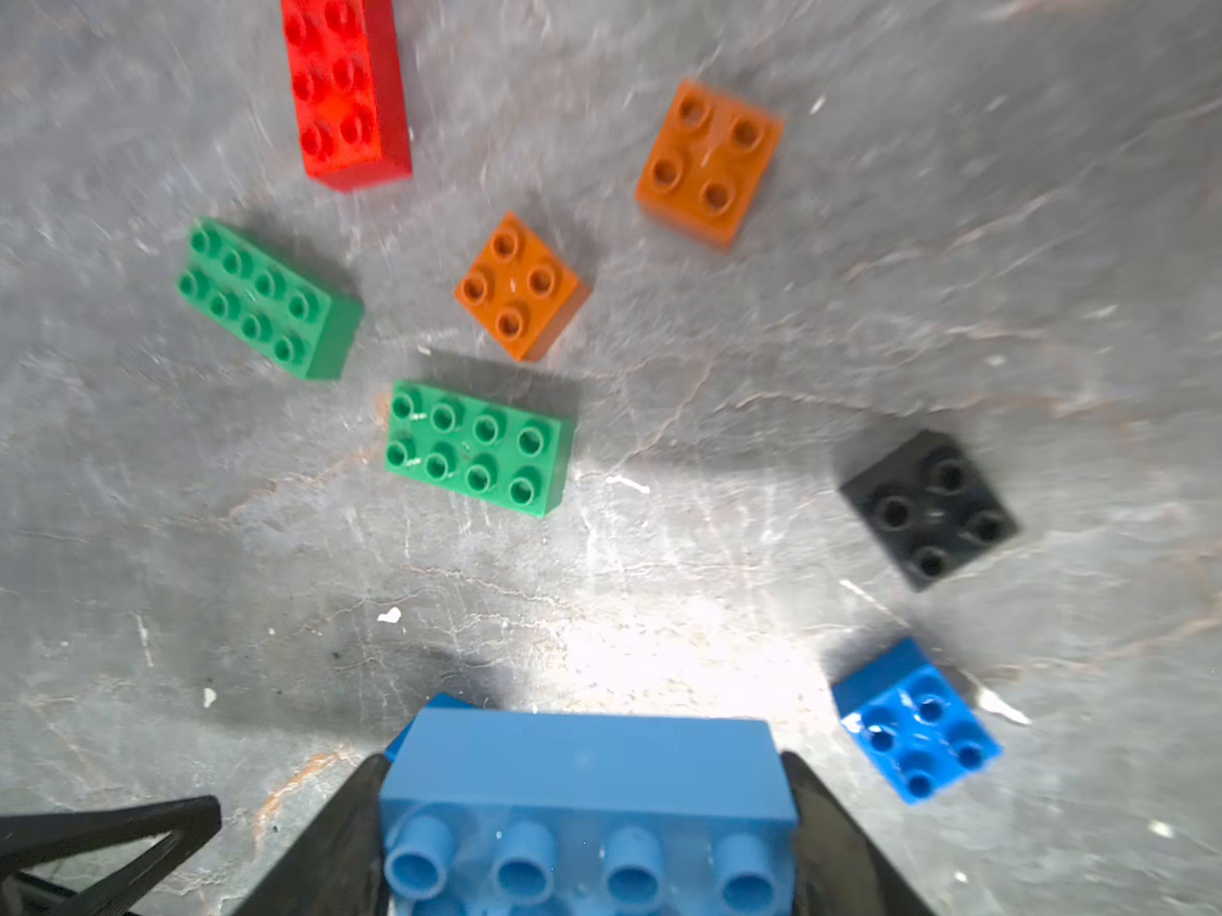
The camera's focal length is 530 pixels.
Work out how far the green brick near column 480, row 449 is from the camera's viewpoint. I'd say 184mm.
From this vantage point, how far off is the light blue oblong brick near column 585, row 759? Depth: 85mm.
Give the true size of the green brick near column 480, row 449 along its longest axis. 66mm, roughly.
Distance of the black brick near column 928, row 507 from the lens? 150mm, roughly.
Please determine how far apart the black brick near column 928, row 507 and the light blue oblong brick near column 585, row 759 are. approx 121mm
